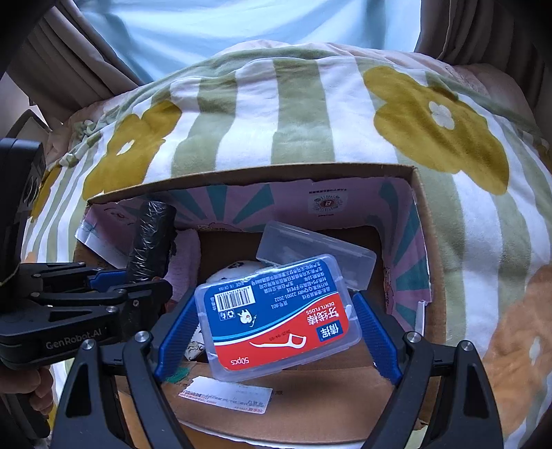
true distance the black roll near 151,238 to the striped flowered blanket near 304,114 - 25.4 centimetres
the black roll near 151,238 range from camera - 14.8 centimetres
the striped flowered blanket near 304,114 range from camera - 26.7 centimetres
